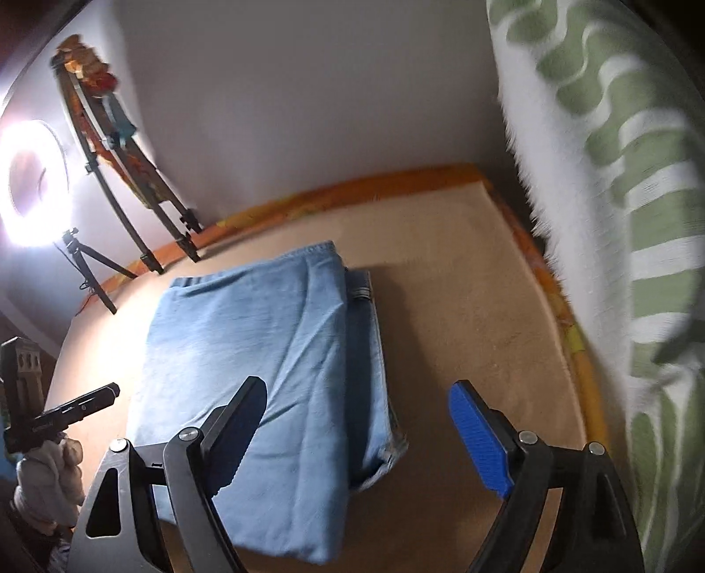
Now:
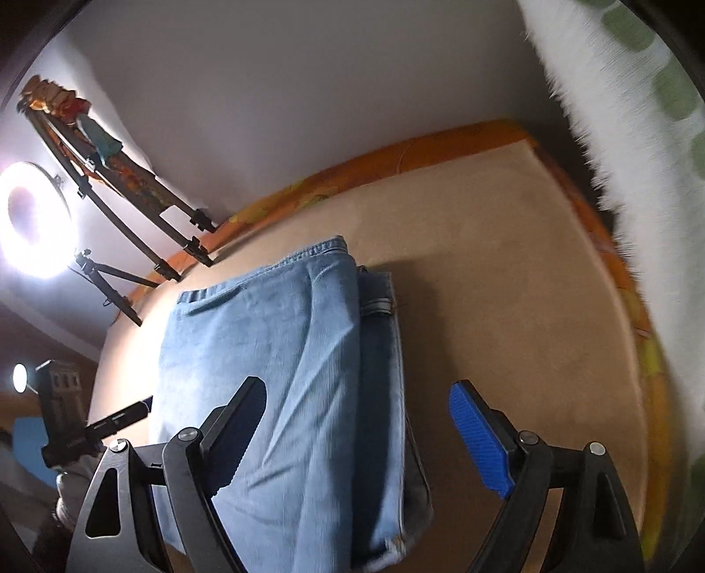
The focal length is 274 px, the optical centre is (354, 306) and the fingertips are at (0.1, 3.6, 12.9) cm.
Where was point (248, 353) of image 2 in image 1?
[250, 324]
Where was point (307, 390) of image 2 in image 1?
[306, 347]
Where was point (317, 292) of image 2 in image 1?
[314, 278]
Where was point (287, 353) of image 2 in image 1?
[287, 323]
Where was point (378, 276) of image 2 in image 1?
[359, 273]
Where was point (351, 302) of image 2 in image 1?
[341, 287]
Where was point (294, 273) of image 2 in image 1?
[295, 263]
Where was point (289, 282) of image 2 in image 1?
[290, 270]
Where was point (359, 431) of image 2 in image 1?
[348, 377]
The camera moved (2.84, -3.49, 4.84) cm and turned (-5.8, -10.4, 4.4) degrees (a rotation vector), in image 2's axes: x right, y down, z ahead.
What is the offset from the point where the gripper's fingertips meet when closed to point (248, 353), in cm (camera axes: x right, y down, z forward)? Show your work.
Same point in image 1: (250, 324)
Lens distortion: small
With the camera's turn undone = (250, 324) rotated by (5.8, 10.4, -4.4) degrees = (305, 302)
Shift in x = 305 - 248 = 57 px
Pixels from centre = 305 - 354 = -49 px
Depth = (focal length * move right - pixels from centre * move ahead) / shift = (274 * 2.84 - (-49) * 4.84) / 57 = (778.16 - (-237.16)) / 57 = 1015.32 / 57 = 17.8 cm
Right of the camera: about -7.4 cm
Down from the camera: about 3.3 cm
From the fingertips = (right, down, depth) - fingertips = (-7.4, 3.3, 17.8) - (0.1, 3.6, 12.9) = (-7.5, -0.3, 4.9) cm
Between the fingers? no
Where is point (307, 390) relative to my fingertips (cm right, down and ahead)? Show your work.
Same point in image 1: (306, 347)
Lens distortion: small
With the camera's turn undone = (306, 347) rotated by (5.8, 10.4, -4.4) degrees = (359, 320)
Shift in y = 320 - 390 = -70 px
Pixels from centre = 320 - 306 = 14 px
Depth = (focal length * move down - pixels from centre * move ahead) / shift = (274 * (-3.49) - 14 * 4.84) / (-70) = (-956.26 - 67.76) / (-70) = -1024.02 / (-70) = 14.6 cm
Right of the camera: about -2.6 cm
Down from the camera: about 4.7 cm
From the fingertips = (right, down, depth) - fingertips = (-2.6, 4.7, 14.6) - (0.1, 3.6, 12.9) = (-2.7, 1.1, 1.7) cm
Between the fingers? maybe
